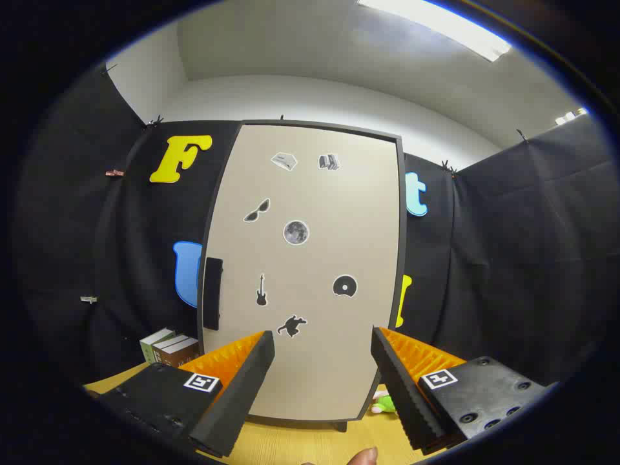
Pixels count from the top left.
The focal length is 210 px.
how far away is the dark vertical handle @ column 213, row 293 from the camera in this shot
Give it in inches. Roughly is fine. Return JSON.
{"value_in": 13}
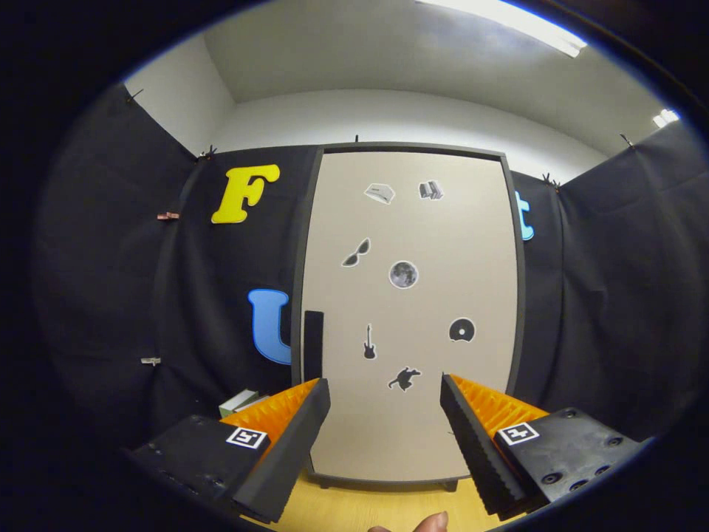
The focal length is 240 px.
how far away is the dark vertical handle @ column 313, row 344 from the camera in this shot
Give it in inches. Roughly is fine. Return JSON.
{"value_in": 14}
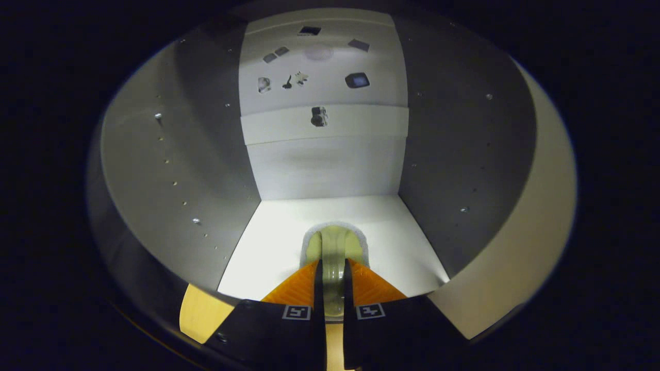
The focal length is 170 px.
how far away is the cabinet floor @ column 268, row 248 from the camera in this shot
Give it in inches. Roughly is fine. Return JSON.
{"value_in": 9}
